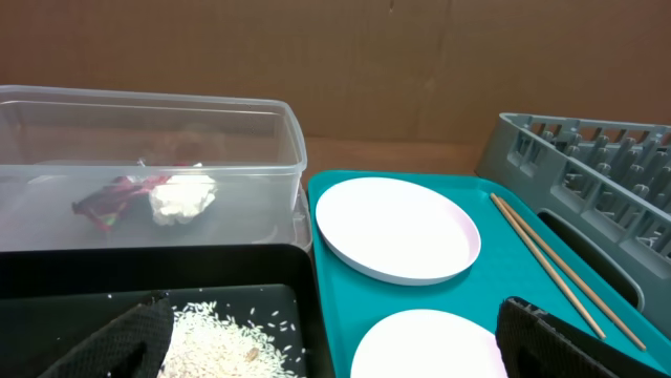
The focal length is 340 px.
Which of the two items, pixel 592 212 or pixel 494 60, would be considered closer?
pixel 592 212

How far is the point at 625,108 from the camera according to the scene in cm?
72.0

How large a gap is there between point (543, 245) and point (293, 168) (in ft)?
1.063

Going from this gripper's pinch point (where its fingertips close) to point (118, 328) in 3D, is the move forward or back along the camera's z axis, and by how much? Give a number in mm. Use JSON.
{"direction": "back", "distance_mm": 23}

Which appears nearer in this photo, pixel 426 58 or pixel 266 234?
pixel 266 234

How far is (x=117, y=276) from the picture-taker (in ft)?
0.906

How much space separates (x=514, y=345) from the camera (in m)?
0.087

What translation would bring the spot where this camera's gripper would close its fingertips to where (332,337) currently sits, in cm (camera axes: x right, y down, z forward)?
(-0.2, 8.4, 17.7)

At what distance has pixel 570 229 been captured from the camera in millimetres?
399

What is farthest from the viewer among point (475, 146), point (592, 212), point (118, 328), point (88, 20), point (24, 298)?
point (475, 146)

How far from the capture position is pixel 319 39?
0.542 meters

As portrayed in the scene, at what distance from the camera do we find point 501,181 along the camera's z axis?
52.0cm

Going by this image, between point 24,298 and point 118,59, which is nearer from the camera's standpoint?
point 24,298

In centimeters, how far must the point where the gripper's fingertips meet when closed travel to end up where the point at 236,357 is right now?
19.2

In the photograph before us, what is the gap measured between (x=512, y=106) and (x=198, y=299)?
65.5cm

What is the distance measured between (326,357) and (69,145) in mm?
398

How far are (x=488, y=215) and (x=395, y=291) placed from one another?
0.693 ft

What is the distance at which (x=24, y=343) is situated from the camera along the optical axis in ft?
0.778

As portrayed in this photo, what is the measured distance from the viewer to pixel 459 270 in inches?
13.29

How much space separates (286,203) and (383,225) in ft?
0.458

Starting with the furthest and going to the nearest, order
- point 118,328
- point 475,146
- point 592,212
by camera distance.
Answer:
1. point 475,146
2. point 592,212
3. point 118,328

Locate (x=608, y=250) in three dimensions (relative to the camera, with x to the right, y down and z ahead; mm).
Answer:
(290, 64, 360)

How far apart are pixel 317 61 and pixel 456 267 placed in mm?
391

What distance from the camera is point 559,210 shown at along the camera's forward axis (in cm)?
41.9

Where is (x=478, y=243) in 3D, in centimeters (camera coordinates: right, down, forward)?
(15.4, 5.8, 36.9)

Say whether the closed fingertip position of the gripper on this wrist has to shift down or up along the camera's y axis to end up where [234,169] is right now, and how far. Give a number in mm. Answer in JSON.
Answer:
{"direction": "up", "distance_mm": 50}

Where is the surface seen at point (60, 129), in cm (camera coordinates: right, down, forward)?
(-32.4, -7.1, 39.4)
